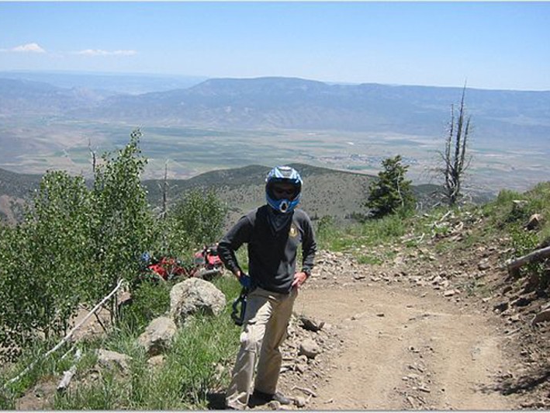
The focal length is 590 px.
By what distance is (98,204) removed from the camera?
14.0m

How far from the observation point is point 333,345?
7447 mm

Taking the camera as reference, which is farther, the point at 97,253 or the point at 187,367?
the point at 97,253

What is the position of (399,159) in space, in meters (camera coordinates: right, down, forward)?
(7.20, -2.71, 34.35)

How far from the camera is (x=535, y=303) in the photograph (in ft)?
26.7

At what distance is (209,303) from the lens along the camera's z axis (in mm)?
8298

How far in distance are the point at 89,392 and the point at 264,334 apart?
157cm

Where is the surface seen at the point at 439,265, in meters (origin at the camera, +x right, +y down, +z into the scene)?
(3.33, 1.19, 12.09)

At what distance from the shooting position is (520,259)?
947 cm

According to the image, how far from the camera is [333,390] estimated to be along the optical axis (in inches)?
237

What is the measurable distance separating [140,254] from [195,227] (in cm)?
1567

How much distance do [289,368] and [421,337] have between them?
2441 millimetres

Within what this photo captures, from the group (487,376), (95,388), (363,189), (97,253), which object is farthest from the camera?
(363,189)

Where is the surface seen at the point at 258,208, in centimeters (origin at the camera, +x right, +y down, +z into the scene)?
(-13, 2, 488)

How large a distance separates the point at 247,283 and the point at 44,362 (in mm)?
2631

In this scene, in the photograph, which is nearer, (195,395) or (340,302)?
(195,395)

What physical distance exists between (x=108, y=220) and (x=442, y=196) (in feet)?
47.4

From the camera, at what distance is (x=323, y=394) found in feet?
19.2

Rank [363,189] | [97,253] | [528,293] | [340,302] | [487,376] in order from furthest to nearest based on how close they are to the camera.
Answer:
[363,189]
[97,253]
[340,302]
[528,293]
[487,376]

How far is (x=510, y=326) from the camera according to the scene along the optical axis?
26.2 feet

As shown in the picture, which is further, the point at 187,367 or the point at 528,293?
the point at 528,293

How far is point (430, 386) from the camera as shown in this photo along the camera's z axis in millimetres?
6173

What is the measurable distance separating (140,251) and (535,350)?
9357mm
